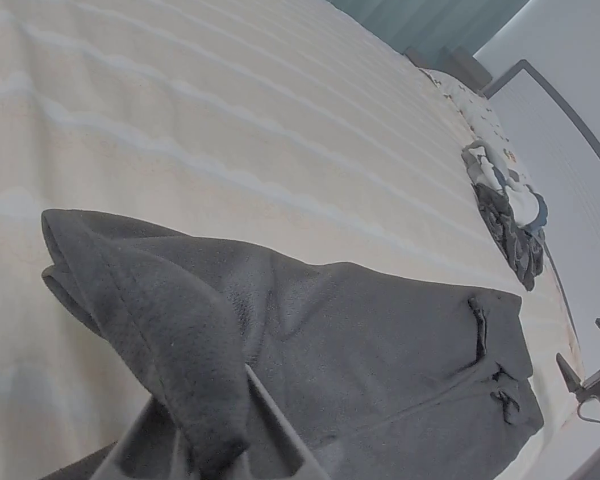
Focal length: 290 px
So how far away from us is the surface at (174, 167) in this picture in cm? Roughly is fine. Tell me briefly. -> Estimated at 17 centimetres.
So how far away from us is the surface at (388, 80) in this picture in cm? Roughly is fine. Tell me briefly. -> Estimated at 70 centimetres.
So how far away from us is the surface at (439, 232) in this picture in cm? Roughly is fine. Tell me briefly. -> Estimated at 40 centimetres.
